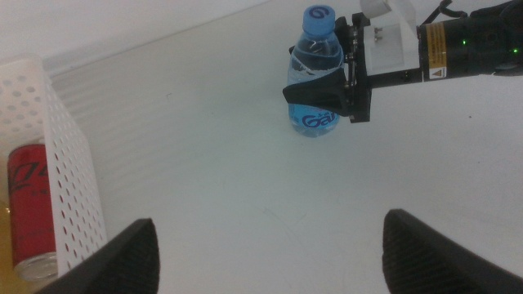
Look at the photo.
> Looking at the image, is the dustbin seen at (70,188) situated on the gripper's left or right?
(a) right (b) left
b
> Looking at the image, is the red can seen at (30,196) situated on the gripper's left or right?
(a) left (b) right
a
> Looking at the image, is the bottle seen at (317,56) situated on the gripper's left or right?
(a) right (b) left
a
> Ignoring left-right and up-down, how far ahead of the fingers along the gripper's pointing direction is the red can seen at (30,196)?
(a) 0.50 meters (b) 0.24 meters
b
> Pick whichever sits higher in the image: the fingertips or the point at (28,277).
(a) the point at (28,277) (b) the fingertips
b
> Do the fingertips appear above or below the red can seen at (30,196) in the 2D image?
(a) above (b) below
b
